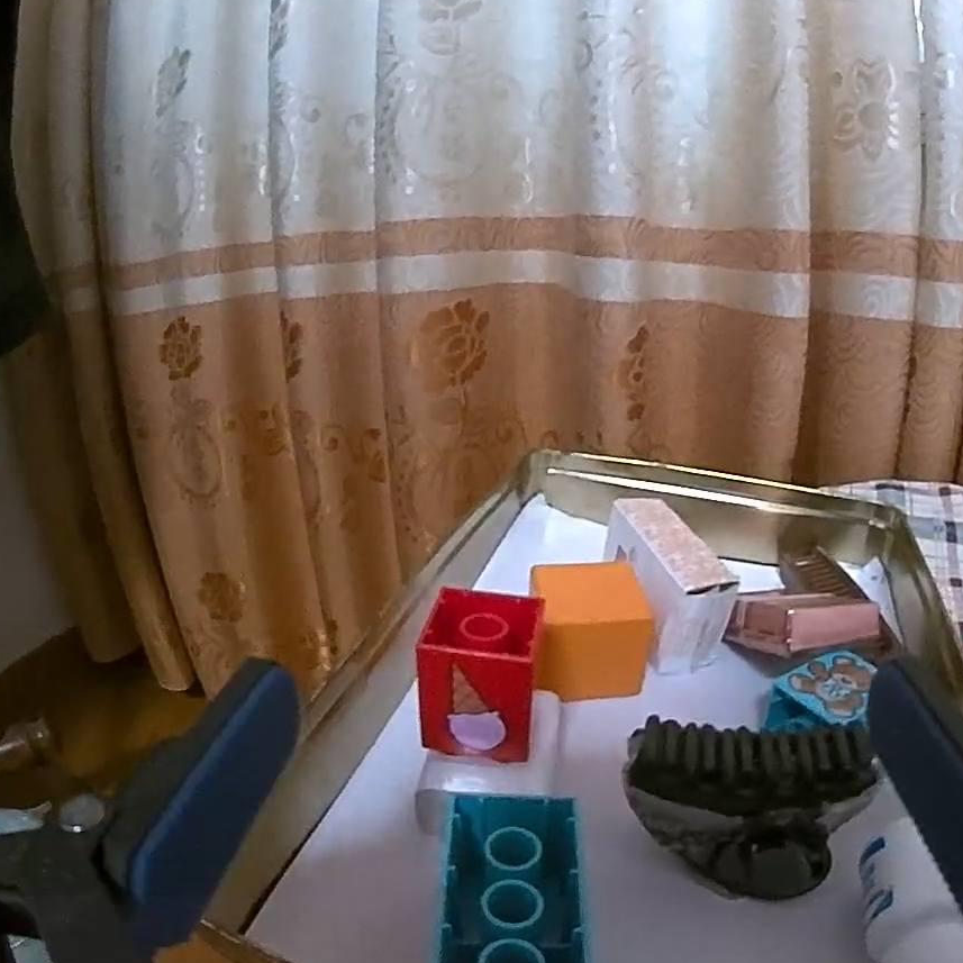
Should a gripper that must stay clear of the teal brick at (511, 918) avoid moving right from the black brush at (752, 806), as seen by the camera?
no
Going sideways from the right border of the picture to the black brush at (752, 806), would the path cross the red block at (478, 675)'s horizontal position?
no
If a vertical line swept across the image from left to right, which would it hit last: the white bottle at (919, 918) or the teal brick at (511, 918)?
the white bottle
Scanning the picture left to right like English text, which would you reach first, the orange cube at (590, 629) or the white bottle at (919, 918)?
the orange cube
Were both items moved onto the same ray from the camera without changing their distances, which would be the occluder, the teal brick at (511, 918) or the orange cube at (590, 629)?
the teal brick
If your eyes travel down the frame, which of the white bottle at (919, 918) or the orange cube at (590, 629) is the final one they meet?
the white bottle
